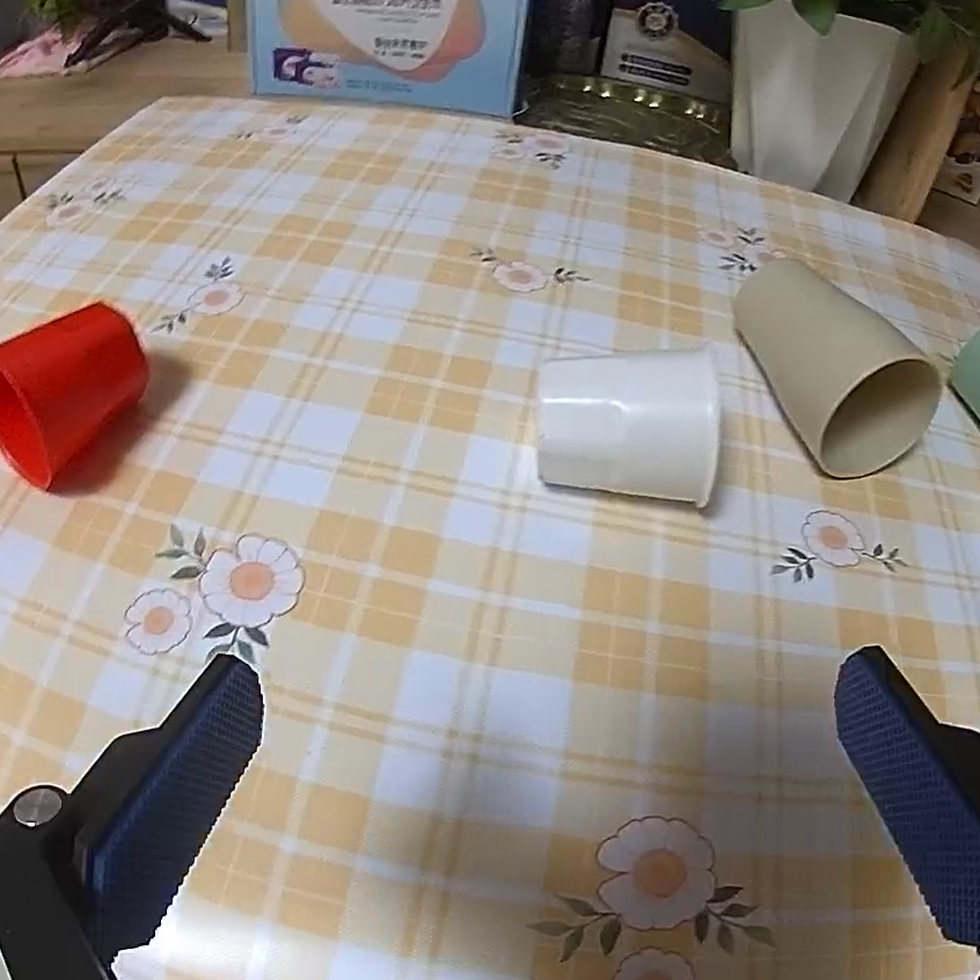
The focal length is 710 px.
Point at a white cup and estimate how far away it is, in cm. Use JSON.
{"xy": [636, 421], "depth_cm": 25.7}
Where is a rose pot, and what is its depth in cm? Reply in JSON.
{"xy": [816, 102], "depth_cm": 50.1}
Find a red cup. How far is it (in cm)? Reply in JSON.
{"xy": [50, 389], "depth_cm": 22.7}
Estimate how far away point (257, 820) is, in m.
0.187
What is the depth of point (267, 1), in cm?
54.7
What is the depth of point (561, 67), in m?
0.714
